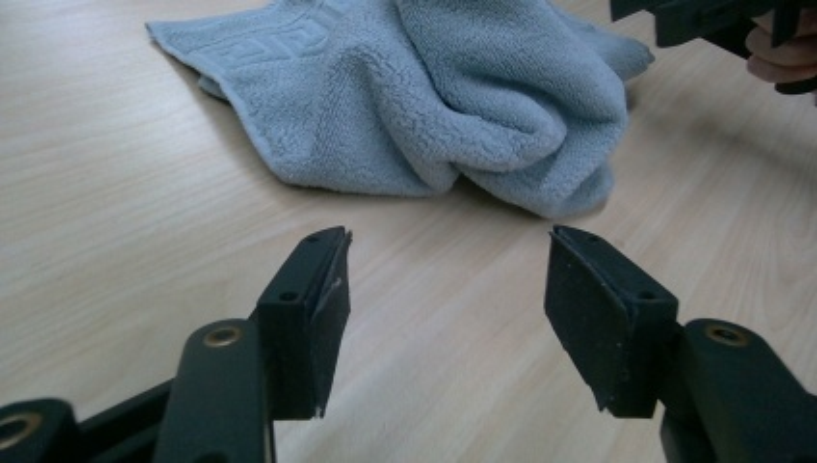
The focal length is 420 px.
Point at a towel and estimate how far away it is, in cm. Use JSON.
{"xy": [424, 95], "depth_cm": 18.7}
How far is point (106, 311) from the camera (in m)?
0.154
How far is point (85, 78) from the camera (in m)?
0.232
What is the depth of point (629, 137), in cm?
30.6
